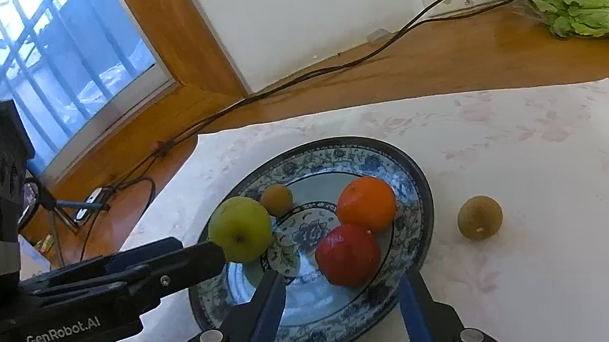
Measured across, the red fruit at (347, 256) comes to 0.031 m.
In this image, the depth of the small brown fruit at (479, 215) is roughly 0.151 m.
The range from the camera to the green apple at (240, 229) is 0.189 m.
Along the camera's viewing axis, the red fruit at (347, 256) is 0.150 m out.
